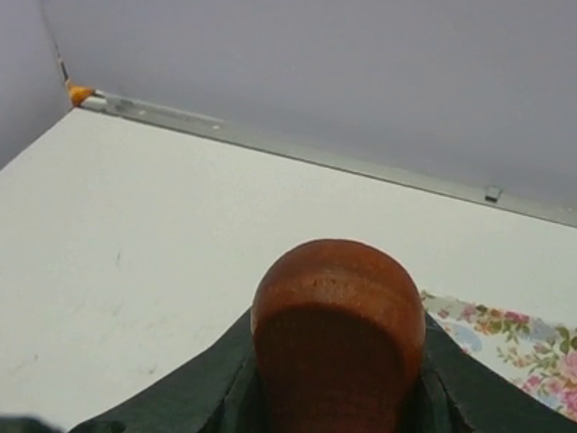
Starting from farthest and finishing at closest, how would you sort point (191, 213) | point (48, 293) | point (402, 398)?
point (191, 213), point (48, 293), point (402, 398)

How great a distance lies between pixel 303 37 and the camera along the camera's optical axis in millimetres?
630

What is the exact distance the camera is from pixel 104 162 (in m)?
0.693

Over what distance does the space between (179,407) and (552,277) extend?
20.33 inches

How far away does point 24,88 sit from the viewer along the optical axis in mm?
766

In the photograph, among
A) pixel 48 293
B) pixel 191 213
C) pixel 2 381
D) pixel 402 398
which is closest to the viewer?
pixel 402 398

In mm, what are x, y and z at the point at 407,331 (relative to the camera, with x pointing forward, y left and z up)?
(97, -19, -18)

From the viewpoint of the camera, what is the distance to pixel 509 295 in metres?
0.527

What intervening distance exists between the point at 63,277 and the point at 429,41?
15.34 inches

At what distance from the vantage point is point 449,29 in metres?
0.558

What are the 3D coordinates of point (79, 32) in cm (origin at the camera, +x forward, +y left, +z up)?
(75.9, 23.8, 21.1)

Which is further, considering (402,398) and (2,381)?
(2,381)

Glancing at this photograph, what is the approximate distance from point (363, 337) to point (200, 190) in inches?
22.18

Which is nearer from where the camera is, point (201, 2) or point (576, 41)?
point (576, 41)

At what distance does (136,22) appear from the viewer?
712mm

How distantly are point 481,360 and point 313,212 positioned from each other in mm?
220

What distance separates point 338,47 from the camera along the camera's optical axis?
24.41 inches

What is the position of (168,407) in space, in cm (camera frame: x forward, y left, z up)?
(8.4, 1.6, -2.5)

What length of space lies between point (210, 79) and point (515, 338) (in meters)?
0.431

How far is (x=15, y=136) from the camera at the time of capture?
768 millimetres

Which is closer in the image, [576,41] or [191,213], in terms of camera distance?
[576,41]

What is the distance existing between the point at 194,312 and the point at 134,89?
0.355 m

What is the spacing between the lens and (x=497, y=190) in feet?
2.106
